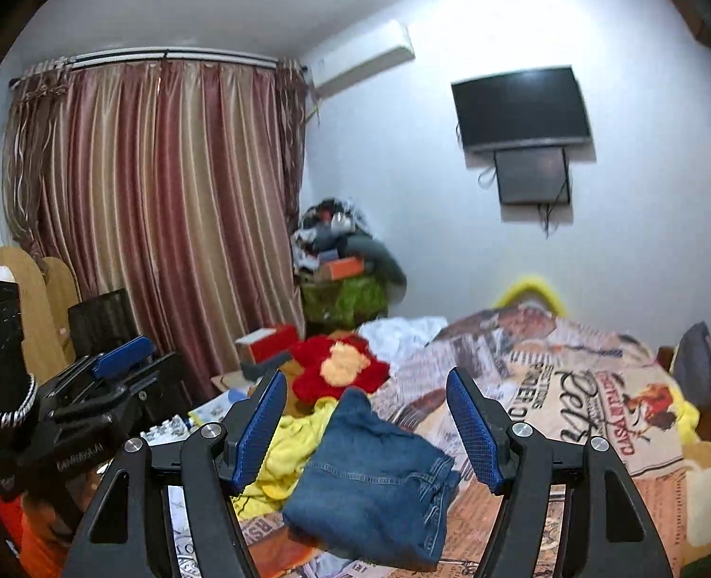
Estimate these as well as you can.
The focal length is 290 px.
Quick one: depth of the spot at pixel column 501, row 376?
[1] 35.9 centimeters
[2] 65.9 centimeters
[2]

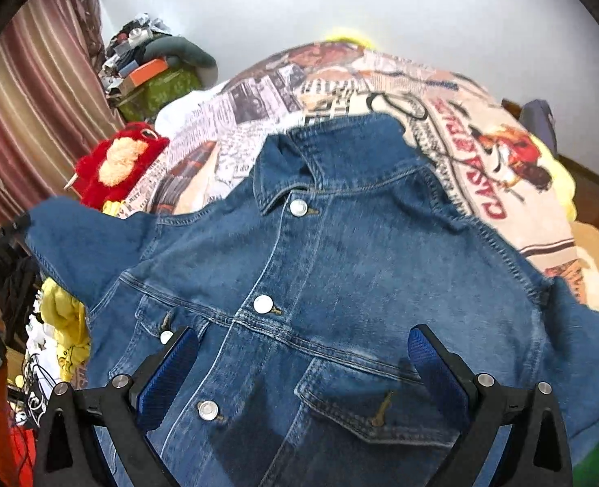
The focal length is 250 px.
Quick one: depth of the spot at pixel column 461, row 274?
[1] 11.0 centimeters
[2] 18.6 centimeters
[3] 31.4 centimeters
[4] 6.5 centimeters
[2]

